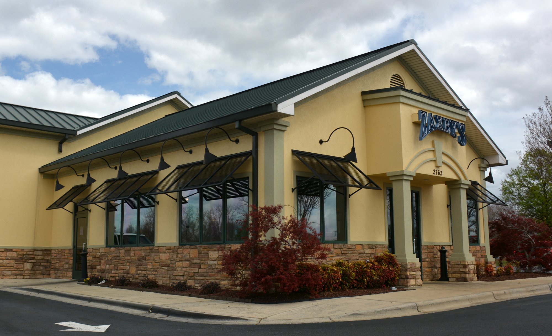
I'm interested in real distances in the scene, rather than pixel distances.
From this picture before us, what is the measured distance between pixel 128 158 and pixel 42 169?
527 centimetres

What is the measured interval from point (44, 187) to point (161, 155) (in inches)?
344

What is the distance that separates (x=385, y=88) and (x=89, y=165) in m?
10.5

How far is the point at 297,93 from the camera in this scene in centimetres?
1211

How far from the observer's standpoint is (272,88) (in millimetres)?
16516

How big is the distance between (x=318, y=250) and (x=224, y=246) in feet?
9.20

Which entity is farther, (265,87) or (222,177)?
(265,87)

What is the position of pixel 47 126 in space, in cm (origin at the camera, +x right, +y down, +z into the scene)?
(-906, -165, 2011)

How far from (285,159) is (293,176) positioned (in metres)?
0.53

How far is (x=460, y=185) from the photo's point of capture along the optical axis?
1658 cm

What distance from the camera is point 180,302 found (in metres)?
11.4

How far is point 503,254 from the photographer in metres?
20.2

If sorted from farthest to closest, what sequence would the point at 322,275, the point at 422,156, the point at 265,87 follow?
1. the point at 265,87
2. the point at 422,156
3. the point at 322,275

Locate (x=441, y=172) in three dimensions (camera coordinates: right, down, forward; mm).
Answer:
(5129, 128, 15734)

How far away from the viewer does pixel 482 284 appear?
14484 mm

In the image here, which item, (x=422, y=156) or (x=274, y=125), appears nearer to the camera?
(x=274, y=125)

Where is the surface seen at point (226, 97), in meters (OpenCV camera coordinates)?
(-1.94, -2.75, 19.83)

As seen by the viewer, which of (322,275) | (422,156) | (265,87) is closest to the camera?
(322,275)

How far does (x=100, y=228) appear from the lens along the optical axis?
58.2ft

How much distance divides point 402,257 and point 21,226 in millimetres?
14398

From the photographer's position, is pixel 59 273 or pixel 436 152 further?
pixel 59 273

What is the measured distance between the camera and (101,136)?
2272 cm

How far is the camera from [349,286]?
12578 millimetres
